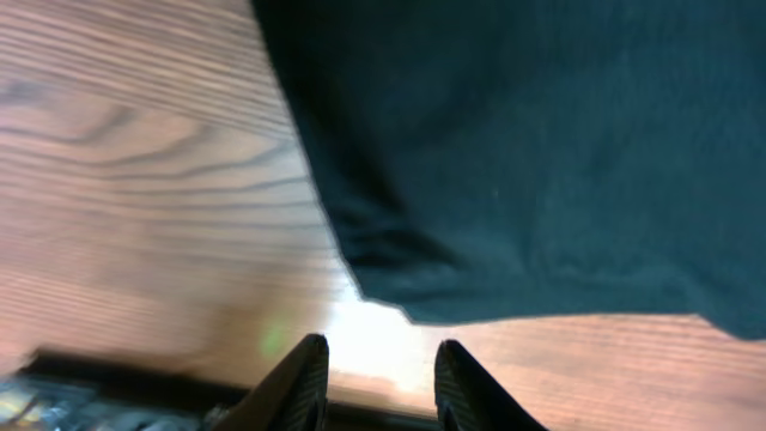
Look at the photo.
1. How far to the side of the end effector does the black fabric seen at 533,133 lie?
5.5 cm to the right
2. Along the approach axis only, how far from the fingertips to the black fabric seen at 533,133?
6.9 cm
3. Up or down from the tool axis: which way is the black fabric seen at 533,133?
up
